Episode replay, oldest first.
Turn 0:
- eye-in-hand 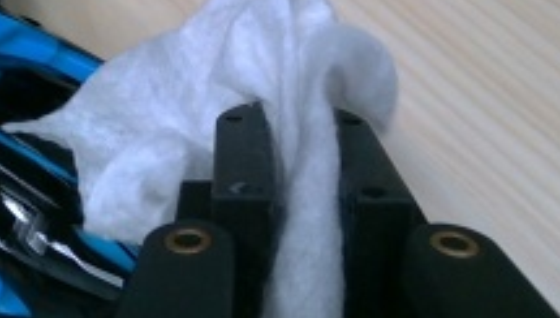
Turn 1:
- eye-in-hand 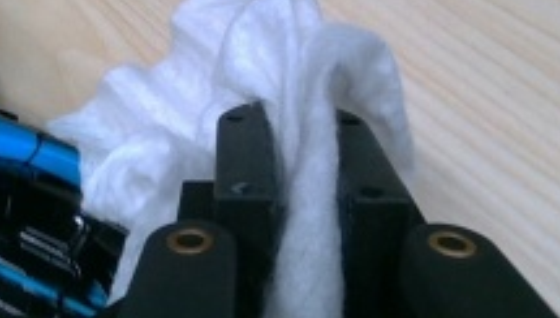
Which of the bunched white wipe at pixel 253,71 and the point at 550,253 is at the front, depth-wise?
The bunched white wipe at pixel 253,71.
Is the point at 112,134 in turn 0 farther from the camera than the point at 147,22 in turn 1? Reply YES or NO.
NO.
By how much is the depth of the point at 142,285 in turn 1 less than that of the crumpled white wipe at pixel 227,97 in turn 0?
3.6 cm.
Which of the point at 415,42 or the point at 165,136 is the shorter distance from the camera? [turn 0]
The point at 165,136.
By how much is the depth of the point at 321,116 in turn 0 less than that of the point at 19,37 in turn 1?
7.6 cm.
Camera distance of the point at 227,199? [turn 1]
Approximately 7.4 cm.
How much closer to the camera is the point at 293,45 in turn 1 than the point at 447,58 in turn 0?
6.7 cm.
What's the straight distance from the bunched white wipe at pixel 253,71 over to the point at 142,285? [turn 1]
Approximately 5.2 cm.
